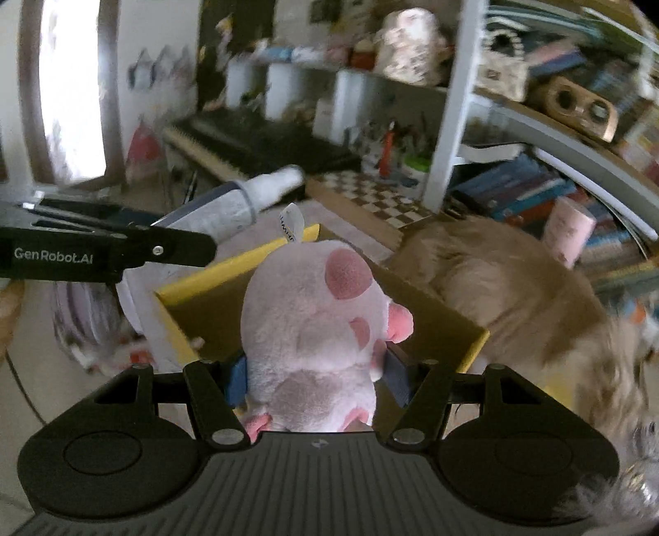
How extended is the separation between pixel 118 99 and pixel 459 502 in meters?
2.72

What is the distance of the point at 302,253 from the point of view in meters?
0.12

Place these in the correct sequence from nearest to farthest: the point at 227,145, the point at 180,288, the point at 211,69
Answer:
1. the point at 180,288
2. the point at 227,145
3. the point at 211,69

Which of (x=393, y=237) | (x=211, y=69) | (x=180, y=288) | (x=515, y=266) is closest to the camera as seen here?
(x=180, y=288)

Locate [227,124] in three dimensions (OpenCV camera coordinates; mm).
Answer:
(-348, -579, 1063)

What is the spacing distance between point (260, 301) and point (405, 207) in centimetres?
55.6

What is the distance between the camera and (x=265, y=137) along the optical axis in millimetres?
926

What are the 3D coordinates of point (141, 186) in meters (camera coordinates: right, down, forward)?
(-1.518, -0.750, 2.275)

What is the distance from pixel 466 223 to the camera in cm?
45.5

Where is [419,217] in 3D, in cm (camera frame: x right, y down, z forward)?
(20.3, -11.3, 58.7)

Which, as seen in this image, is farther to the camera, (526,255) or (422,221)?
(422,221)

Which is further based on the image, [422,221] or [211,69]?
[211,69]

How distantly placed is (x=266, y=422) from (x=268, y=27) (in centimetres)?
176.4

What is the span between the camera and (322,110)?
36.40 inches

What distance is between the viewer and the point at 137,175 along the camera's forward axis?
2228mm

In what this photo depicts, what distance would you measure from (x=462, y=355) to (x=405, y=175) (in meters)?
0.58

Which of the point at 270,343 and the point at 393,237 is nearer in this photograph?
the point at 270,343

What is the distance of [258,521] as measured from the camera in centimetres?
3.5

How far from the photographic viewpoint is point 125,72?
5.412ft

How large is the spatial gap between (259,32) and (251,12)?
19.5 cm

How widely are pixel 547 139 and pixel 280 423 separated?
79.5 cm

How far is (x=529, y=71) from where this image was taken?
0.39 meters

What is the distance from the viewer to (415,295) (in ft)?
1.00
